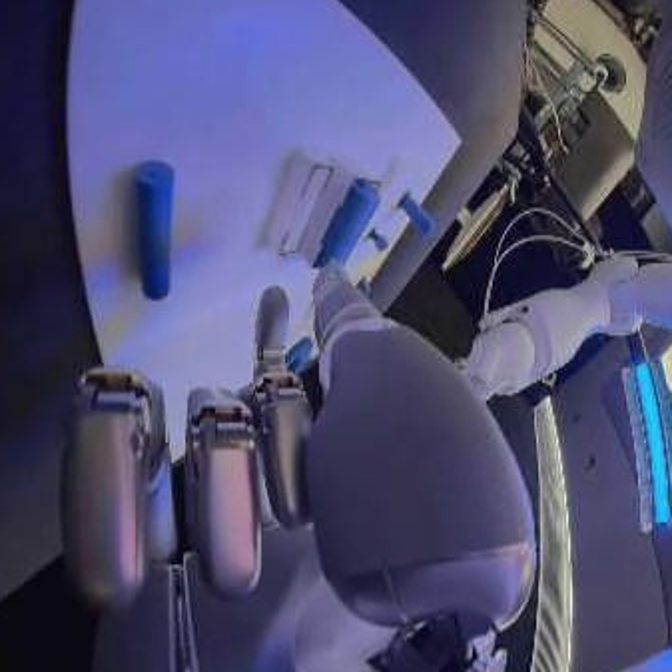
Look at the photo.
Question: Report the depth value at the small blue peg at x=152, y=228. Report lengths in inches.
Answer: It's 3.3 in away.

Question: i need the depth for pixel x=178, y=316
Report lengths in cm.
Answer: It's 14.6 cm away.

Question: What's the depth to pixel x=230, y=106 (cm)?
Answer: Approximately 9.0 cm.

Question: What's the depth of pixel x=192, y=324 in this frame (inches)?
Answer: I'd estimate 6.4 in.

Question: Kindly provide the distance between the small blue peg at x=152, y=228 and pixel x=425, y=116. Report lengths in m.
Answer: 0.227 m or so.

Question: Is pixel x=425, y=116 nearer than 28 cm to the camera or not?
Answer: Yes.

